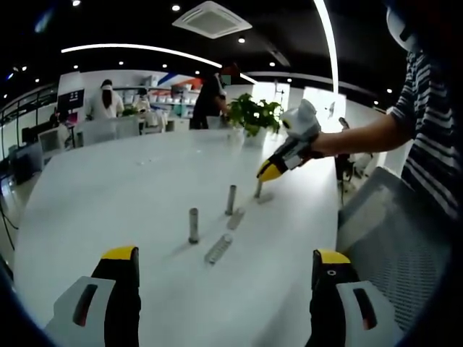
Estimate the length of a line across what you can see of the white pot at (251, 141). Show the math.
Actual size ≈ 12.6 cm
Edges: (244, 137), (265, 137)
Size in pixels = 265 - 244 = 21 px
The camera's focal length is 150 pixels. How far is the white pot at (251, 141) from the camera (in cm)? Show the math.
Distance from the camera = focal length × actual size / size in pixels = 150 × 12.6 / 21 = 90.0 cm
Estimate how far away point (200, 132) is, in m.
1.20
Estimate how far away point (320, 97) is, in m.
3.72
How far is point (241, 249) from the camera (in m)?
0.21
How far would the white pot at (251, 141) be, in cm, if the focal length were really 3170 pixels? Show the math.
Distance from the camera = focal length × actual size / size in pixels = 3170 × 12.6 / 21 = 1902.0 cm
